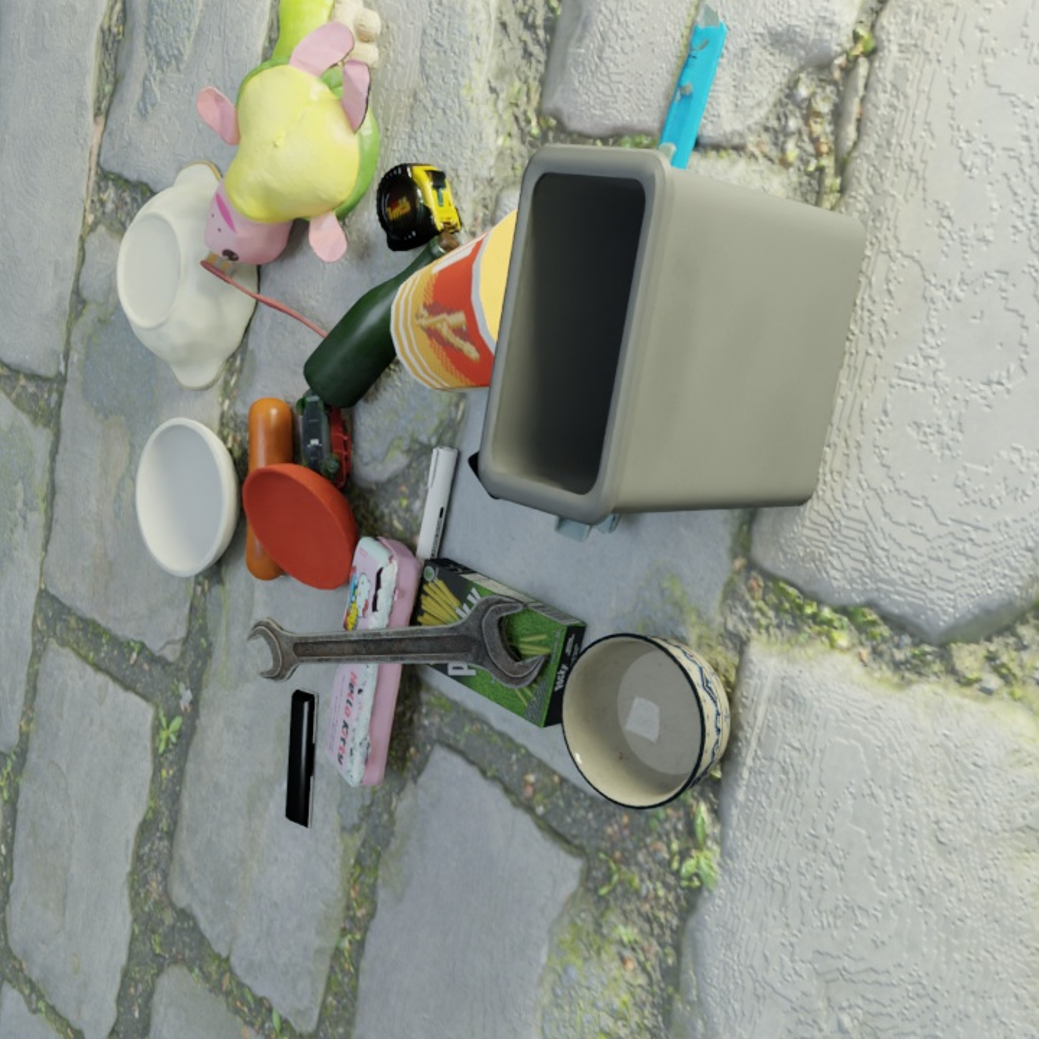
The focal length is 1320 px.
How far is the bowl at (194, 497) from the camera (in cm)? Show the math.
Edge pixels: (187, 417), (187, 578)
Physical size ≈ 15.3 cm
Size in the image = 578 - 417 = 161 px
Depth = focal length · physical size / size in the image = 1320 · 15.3 / 161 = 125.4 cm
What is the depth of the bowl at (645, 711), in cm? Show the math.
Edge pixels: (638, 634), (638, 810)
Physical size ≈ 11.8 cm
Size in the image = 810 - 634 = 176 px
Depth = focal length · physical size / size in the image = 1320 · 11.8 / 176 = 88.5 cm
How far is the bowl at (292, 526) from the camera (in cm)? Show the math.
Edge pixels: (248, 473), (348, 579)
Physical size ≈ 12.4 cm
Size in the image = √((348 - 248)² + (579 - 473)²) = 146 px
Depth = focal length · physical size / size in the image = 1320 · 12.4 / 146 = 112.1 cm
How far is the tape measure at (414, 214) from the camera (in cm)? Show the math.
Edge pixels: (413, 163), (413, 249)
Physical size ≈ 6.8 cm
Size in the image = 249 - 163 = 86 px
Depth = focal length · physical size / size in the image = 1320 · 6.8 / 86 = 104.4 cm
